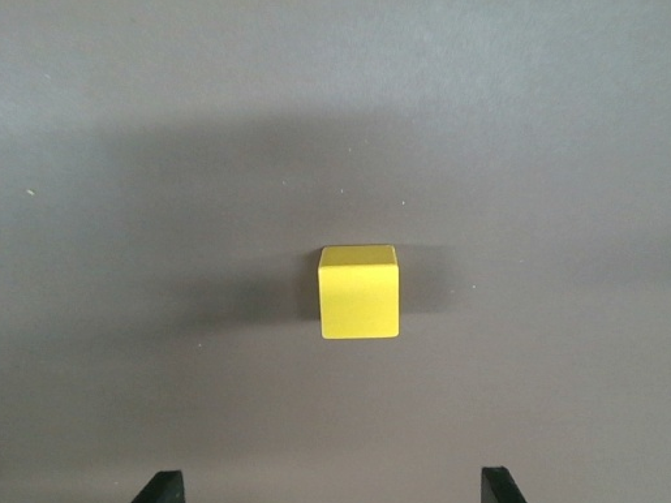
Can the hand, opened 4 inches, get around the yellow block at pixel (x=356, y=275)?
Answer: Yes.
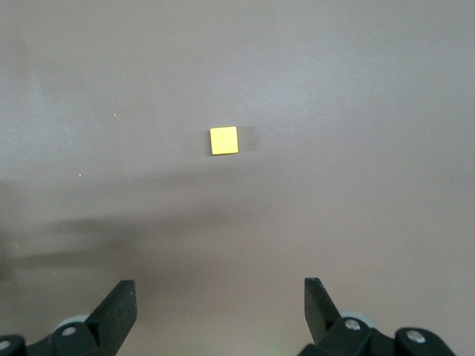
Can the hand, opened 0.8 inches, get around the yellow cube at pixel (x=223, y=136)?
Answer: No.
